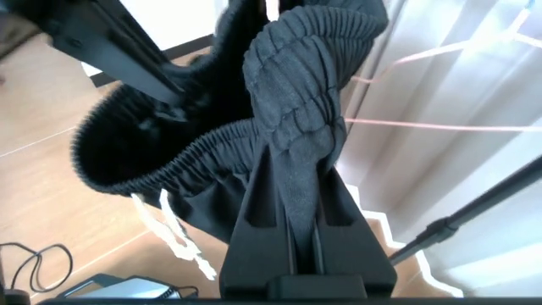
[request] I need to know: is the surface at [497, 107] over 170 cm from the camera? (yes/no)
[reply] no
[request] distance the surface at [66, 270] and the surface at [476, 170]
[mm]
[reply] My estimate is 1579 mm.
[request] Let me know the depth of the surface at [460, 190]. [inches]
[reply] It's roughly 37.5 in from the lens.
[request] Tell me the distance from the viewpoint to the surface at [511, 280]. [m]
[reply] Close to 0.965 m.
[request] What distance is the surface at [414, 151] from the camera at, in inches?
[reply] 40.7 in from the camera.
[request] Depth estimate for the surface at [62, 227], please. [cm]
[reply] Maybe 119.8 cm.
